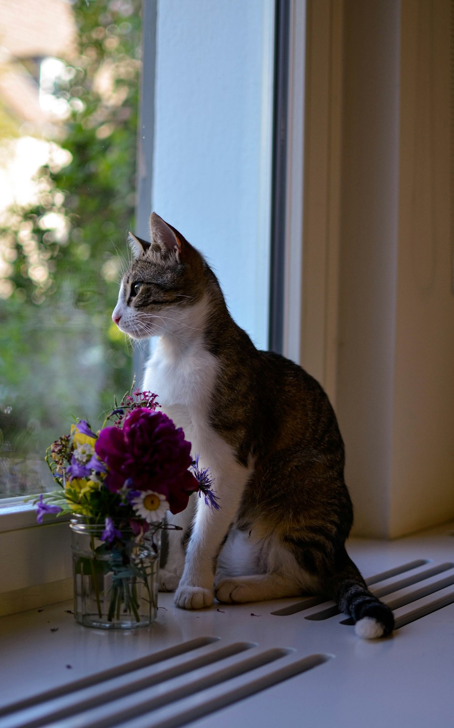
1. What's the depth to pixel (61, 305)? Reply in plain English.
I'd say 105 centimetres.
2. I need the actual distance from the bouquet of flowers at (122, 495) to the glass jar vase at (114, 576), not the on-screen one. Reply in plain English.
roughly 8 centimetres
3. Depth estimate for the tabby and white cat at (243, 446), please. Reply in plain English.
Somewhere near 97 centimetres.
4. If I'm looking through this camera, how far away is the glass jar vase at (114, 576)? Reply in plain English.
It's roughly 86 centimetres from the lens.
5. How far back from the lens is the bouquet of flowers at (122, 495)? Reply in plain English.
The camera is 83 centimetres from the bouquet of flowers at (122, 495).
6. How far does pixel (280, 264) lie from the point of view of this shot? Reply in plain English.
About 123 centimetres.
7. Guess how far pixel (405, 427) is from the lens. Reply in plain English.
Roughly 125 centimetres.
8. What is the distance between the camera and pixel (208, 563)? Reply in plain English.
I'd say 94 centimetres.
